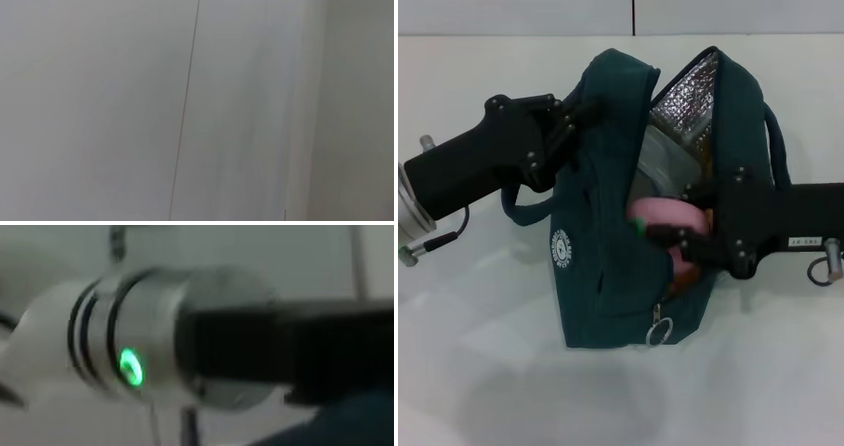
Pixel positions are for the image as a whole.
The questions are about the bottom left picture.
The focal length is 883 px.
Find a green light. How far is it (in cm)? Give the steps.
Location: (130, 364)
Edge pixels: (124, 348), (137, 386)
Span in the image = sqrt((137 - 124)**2 + (386 - 348)**2) = 40 px
Actual span ~ 1.6 cm
Depth = focal length * actual span / span in the image = 883 * 1.6 / 40 = 35.3 cm
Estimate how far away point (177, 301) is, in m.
0.350
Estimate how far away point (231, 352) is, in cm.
31.2
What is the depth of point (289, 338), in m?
0.284
